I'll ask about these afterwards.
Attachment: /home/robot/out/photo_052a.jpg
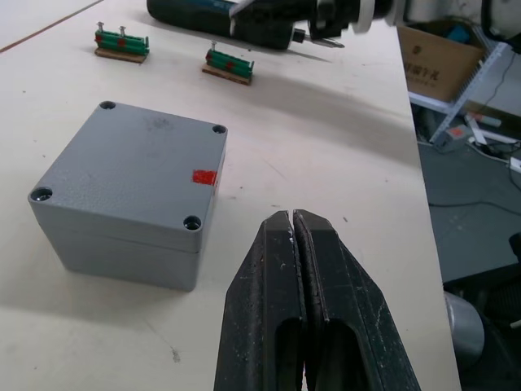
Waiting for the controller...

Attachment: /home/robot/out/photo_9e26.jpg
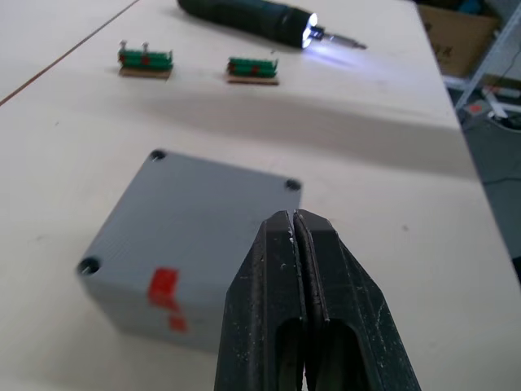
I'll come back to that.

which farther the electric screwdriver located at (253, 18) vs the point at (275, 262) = electric screwdriver located at (253, 18)
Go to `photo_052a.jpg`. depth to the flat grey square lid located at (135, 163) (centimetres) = 14.9
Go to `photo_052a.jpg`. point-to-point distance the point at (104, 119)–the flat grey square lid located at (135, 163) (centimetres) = 3.7
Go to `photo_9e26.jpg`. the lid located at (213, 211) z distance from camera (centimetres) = 13.7
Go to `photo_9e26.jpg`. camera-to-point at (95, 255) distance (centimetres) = 11.8
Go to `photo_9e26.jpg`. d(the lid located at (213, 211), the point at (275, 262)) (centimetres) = 7.2
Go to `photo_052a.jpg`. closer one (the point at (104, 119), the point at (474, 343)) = point at (104, 119)
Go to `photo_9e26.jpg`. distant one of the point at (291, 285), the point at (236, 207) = point at (236, 207)
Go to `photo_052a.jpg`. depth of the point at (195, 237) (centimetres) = 13.4
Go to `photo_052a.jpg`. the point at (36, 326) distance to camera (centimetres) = 14.2
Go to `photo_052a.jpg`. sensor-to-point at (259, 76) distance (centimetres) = 33.5
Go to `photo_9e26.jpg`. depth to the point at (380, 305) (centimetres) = 6.2
